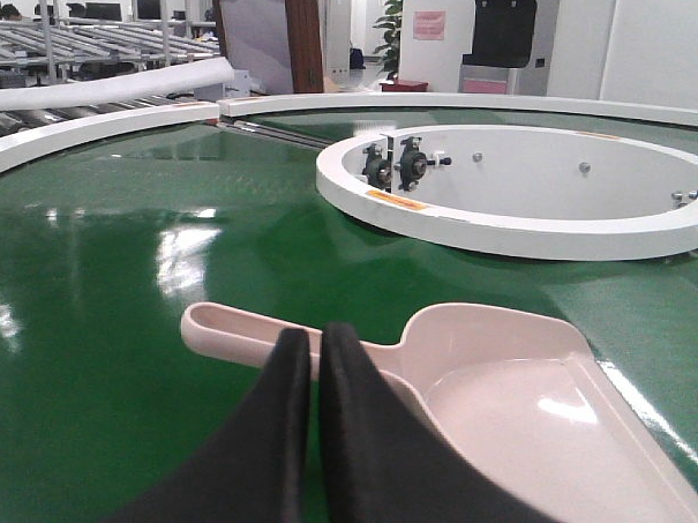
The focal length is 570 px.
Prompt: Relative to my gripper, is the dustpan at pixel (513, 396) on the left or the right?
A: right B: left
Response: A: right

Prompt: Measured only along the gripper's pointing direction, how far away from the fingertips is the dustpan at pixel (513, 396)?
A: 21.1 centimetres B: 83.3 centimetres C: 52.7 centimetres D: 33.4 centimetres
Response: A: 21.1 centimetres

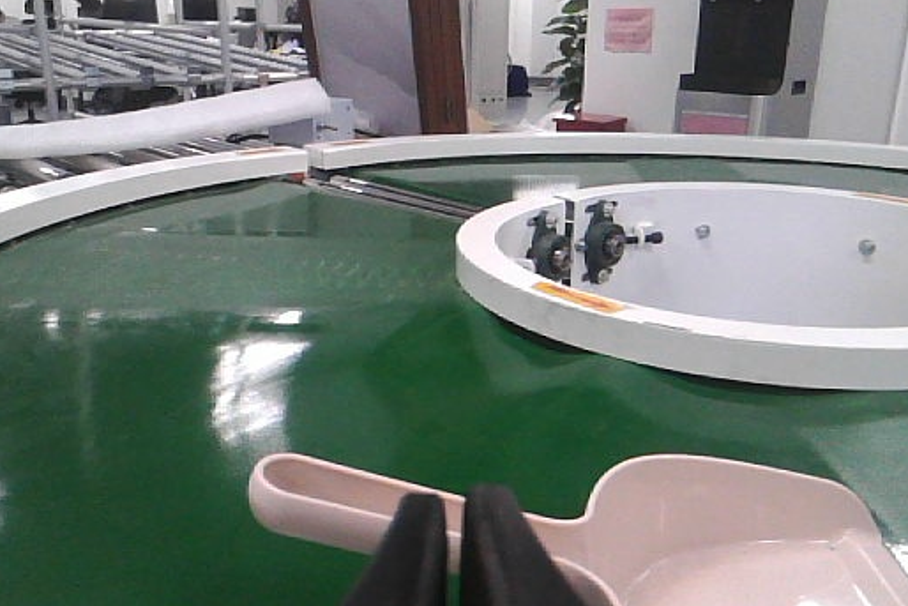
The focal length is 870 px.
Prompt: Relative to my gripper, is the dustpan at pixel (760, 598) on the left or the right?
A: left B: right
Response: B: right

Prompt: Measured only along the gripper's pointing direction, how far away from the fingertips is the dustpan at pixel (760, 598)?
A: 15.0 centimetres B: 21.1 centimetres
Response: B: 21.1 centimetres

